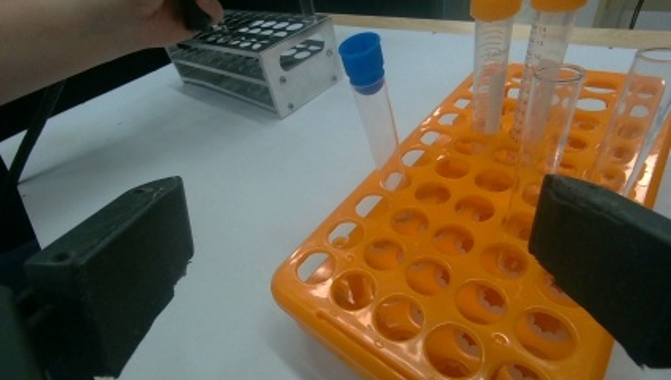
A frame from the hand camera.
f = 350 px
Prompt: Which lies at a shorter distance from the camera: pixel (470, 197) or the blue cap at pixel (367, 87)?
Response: The blue cap at pixel (367, 87).

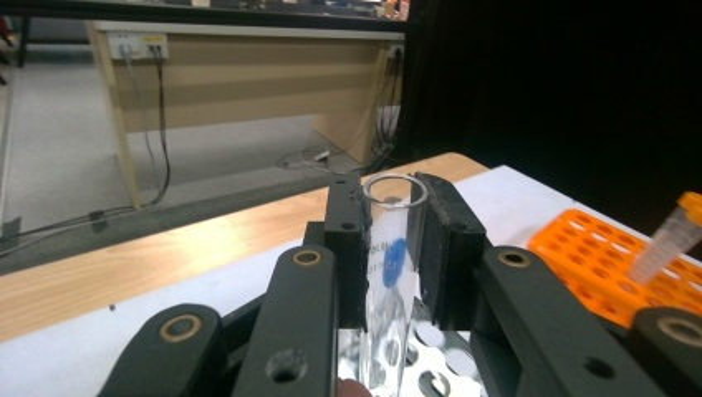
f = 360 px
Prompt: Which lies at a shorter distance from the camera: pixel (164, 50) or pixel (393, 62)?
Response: Pixel (164, 50).

